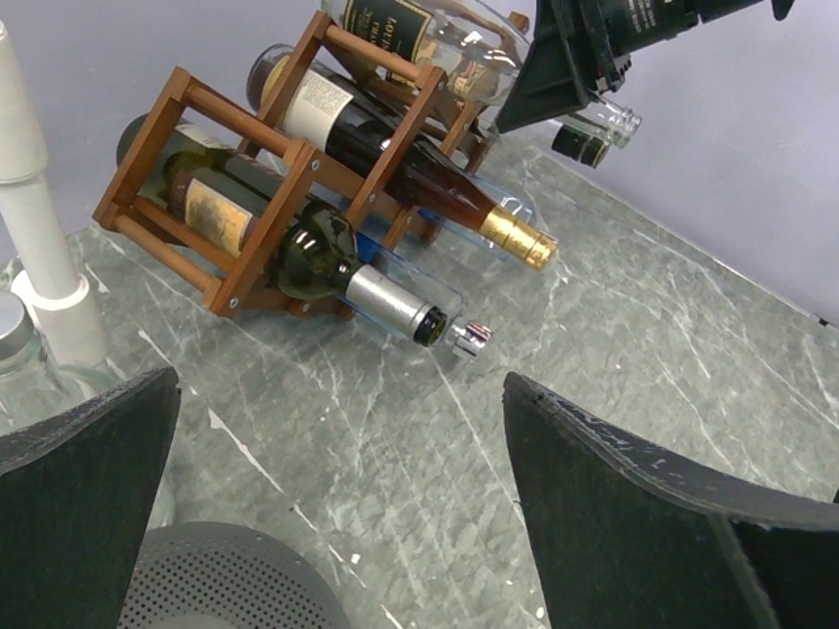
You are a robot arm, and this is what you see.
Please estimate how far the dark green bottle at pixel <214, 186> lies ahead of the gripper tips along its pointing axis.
25.2 centimetres
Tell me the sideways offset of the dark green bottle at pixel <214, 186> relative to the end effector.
Left by 10.4 centimetres
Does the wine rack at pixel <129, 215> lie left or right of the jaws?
Left
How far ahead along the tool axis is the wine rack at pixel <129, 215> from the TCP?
23.4 centimetres
